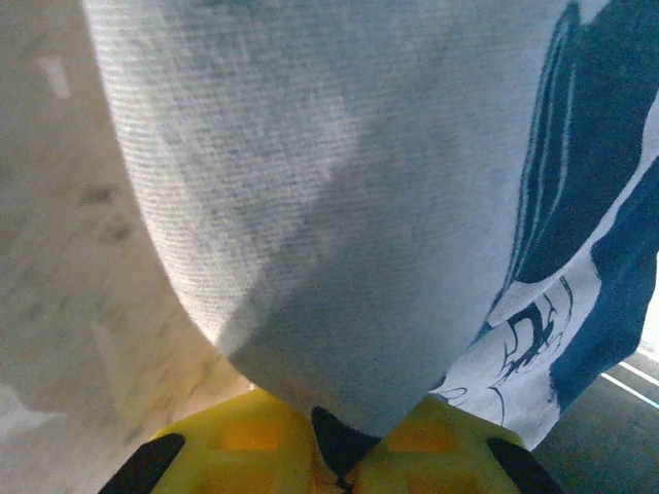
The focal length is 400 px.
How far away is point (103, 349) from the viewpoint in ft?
0.222

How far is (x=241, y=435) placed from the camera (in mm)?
69

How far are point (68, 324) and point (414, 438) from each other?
2.32 inches

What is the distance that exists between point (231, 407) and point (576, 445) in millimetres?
398

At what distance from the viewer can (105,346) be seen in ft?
0.221

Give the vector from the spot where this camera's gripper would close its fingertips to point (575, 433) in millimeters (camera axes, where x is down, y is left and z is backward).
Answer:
(131, -216, -257)

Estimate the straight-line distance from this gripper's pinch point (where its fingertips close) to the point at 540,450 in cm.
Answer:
39.2

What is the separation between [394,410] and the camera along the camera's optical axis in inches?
2.48

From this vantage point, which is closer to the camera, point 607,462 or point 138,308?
point 138,308

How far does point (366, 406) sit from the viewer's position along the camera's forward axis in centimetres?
6.1

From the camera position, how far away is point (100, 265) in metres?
0.061

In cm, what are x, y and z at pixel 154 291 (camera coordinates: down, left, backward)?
(0.8, 3.0, -6.9)

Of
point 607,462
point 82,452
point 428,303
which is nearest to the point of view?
point 428,303

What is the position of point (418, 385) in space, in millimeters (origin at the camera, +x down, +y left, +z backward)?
(21, -14, -61)

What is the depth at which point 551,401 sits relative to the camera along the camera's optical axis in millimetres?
162

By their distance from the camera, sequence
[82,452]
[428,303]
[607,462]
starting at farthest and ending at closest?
[607,462], [82,452], [428,303]

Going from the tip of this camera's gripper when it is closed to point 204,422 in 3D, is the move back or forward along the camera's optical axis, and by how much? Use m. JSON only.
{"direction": "back", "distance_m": 0.026}

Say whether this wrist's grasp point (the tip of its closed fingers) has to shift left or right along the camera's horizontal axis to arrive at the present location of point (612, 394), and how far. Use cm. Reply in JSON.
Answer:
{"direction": "right", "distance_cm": 22.3}

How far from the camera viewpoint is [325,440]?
0.203 feet

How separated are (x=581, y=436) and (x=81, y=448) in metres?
0.403

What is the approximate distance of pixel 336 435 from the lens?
0.201 ft

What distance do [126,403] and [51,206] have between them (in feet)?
0.137

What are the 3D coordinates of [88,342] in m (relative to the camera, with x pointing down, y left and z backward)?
(0.016, 0.040, -0.065)

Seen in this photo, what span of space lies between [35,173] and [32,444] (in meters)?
0.048

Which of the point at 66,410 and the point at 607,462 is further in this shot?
the point at 607,462

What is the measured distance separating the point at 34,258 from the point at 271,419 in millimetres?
44
